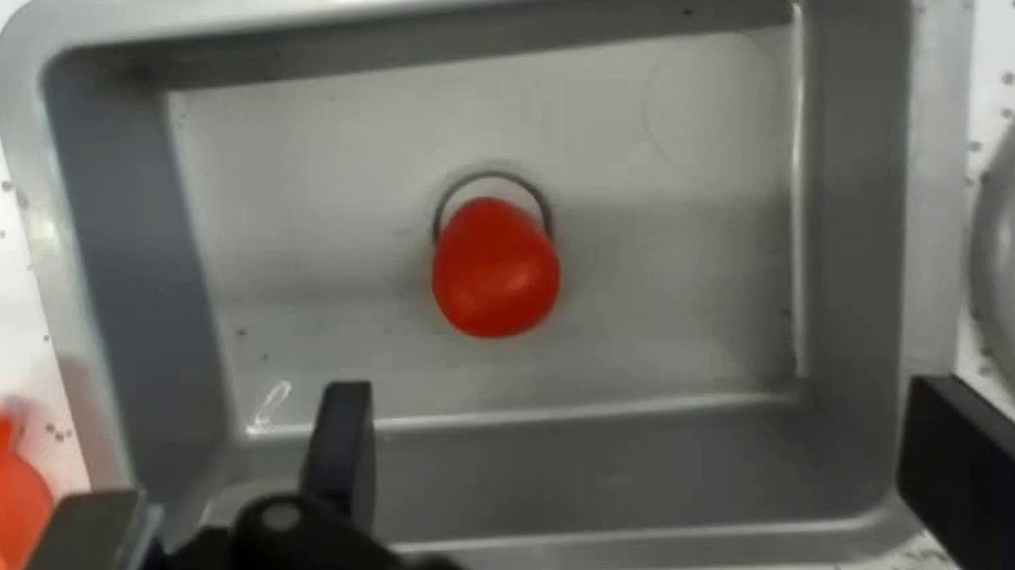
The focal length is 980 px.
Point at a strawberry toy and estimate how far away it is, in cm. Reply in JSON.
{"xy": [496, 271], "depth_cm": 30.2}
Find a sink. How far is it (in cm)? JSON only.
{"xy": [679, 305], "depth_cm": 34.4}
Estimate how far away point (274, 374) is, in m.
0.37
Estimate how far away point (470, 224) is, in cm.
31.7
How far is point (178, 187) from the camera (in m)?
0.34
